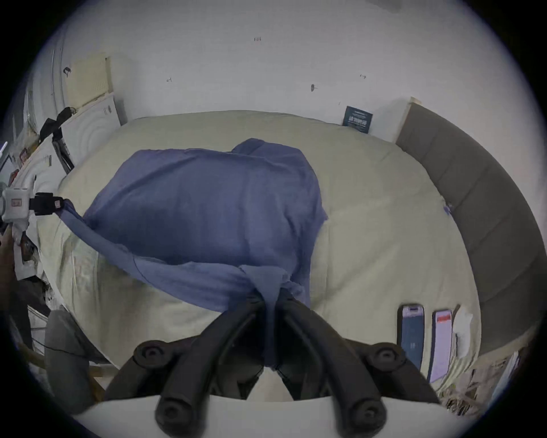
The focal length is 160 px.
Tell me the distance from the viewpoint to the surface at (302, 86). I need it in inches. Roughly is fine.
~28 inches
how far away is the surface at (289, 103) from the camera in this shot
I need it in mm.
~803 millimetres
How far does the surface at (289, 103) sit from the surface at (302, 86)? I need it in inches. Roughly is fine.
~5 inches
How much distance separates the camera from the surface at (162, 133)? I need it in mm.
~580 millimetres
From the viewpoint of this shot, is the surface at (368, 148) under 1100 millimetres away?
yes
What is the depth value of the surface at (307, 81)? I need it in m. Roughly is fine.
~0.68 metres
